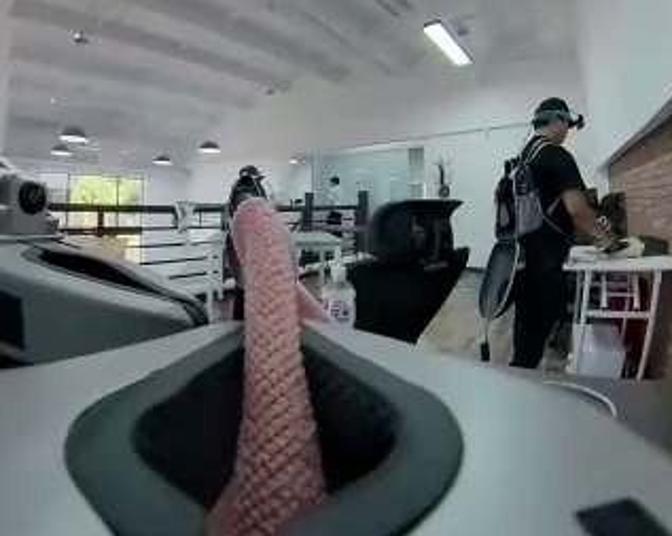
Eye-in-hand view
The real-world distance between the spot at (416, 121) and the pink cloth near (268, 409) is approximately 562 cm.
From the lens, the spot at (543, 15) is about 278 cm away.
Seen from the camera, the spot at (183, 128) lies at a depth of 486 cm.
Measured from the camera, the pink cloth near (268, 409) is 8 cm away.
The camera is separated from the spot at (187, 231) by 306 cm.
